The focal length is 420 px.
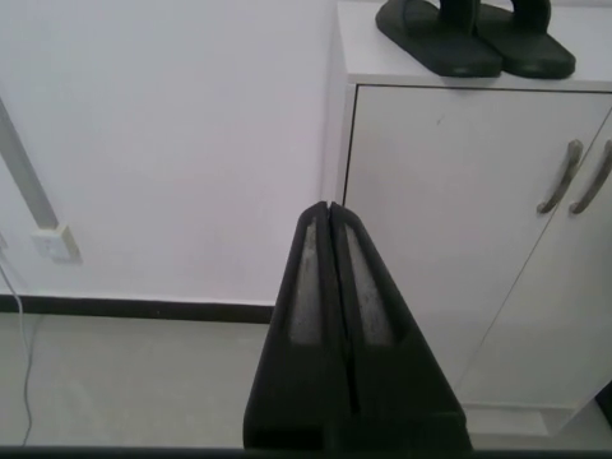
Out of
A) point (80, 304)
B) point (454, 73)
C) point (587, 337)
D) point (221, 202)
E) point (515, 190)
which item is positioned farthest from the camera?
point (80, 304)

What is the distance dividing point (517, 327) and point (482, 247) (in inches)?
7.62

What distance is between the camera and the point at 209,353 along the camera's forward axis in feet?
3.126

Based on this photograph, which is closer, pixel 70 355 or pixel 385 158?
pixel 385 158

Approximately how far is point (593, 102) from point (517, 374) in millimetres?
499

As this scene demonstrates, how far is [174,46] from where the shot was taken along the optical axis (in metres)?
0.604

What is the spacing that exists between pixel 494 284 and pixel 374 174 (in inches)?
9.93

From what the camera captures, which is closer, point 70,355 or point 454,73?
point 454,73

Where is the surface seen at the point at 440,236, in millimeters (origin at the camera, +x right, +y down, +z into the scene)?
(155, 8, 489)

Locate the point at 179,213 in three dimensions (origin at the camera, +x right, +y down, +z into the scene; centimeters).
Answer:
(-25.3, -3.1, 80.3)

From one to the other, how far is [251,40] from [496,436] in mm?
913

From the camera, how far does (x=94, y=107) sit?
660mm

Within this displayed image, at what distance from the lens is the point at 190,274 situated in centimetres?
91.7

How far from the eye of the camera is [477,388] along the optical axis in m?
0.744

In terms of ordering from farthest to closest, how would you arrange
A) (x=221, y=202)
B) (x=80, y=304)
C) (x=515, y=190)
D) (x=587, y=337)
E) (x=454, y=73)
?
(x=80, y=304) > (x=221, y=202) > (x=587, y=337) > (x=515, y=190) > (x=454, y=73)

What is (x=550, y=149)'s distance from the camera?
1.376ft

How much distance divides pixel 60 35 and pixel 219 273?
1.735 feet

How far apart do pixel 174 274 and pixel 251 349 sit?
251 mm

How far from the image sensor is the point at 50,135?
0.692 metres

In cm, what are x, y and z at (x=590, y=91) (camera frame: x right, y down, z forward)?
(25.7, -12.5, 38.1)

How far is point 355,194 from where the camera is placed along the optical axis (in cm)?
44.3

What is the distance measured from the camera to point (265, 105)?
66.4cm

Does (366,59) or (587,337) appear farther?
(587,337)
